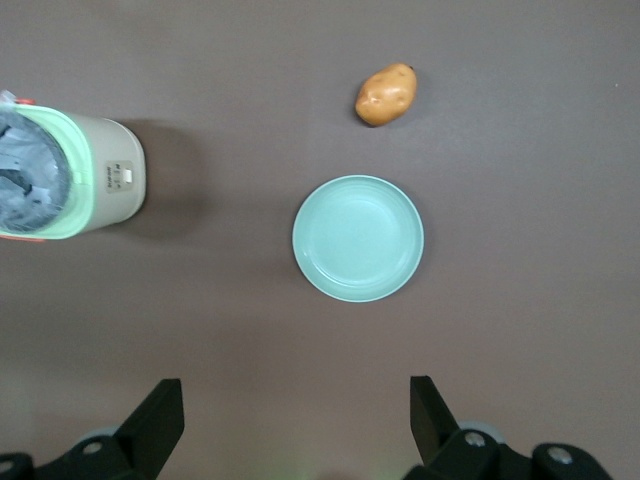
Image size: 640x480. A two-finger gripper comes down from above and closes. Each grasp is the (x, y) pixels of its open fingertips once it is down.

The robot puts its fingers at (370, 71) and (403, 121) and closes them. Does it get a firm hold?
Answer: Yes

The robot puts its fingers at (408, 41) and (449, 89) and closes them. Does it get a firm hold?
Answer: No

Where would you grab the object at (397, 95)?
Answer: [[371, 70], [402, 123]]

